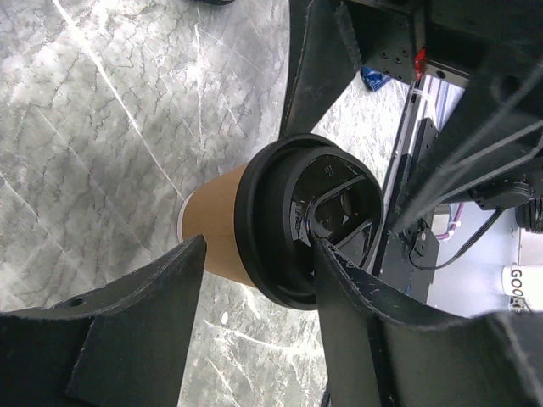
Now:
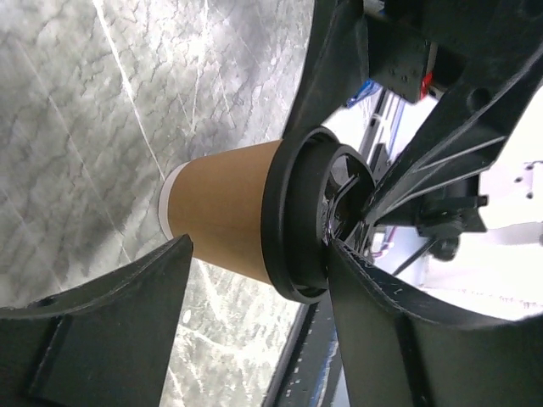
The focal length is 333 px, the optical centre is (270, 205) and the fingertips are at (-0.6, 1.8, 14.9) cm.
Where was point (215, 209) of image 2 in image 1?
[211, 220]
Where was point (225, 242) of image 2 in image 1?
[224, 245]
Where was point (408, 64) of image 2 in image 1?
[396, 44]
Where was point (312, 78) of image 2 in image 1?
[298, 75]
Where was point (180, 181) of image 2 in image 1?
[194, 197]
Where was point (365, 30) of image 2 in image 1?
[347, 16]
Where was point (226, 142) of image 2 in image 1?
[239, 151]
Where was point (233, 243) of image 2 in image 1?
[228, 248]
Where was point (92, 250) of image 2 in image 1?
[125, 267]
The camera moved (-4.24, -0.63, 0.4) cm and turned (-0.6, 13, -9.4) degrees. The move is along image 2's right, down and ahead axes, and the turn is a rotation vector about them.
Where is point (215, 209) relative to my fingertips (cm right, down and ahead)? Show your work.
Same point in image 1: (211, 220)
Lens distortion: small
Corrected for the turn = (211, 220) rotated by (0.6, -13, 9.4) degrees = (127, 200)
Disparity in x = 127 - 215 = -88 px
Pixels from centre = 127 - 270 = -143 px
Depth = (focal length * move right - pixels from centre * move ahead) / disparity = (333 * (-4.24) - (-143) * 0.4) / (-88) = (-1411.92 - (-57.2)) / (-88) = -1354.72 / (-88) = 15.4 cm
Right of the camera = (x - centre x) * depth / focal length = (215 - 270) * 15.4 / 333 = -2.5 cm
Down from the camera = (y - centre y) * depth / focal length = (209 - 205) * 15.4 / 333 = 0.2 cm
From the fingertips = (right, down, depth) - fingertips = (-2.5, 0.2, 15.4) - (-0.6, 1.8, 14.9) = (-1.9, -1.6, 0.5) cm
Between the fingers? maybe
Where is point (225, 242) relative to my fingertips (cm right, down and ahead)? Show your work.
Same point in image 1: (224, 245)
Lens distortion: small
Corrected for the turn = (224, 245) rotated by (0.6, -13, 9.4) degrees = (137, 229)
Disparity in x = 137 - 225 = -88 px
Pixels from centre = 137 - 270 = -133 px
Depth = (focal length * move right - pixels from centre * move ahead) / disparity = (333 * (-4.24) - (-133) * 0.4) / (-88) = (-1411.92 - (-53.2)) / (-88) = -1358.72 / (-88) = 15.4 cm
Right of the camera = (x - centre x) * depth / focal length = (225 - 270) * 15.4 / 333 = -2.1 cm
Down from the camera = (y - centre y) * depth / focal length = (242 - 205) * 15.4 / 333 = 1.7 cm
From the fingertips = (right, down, depth) - fingertips = (-2.1, 1.7, 15.4) - (-0.6, 1.8, 14.9) = (-1.5, -0.1, 0.5) cm
Between the fingers? yes
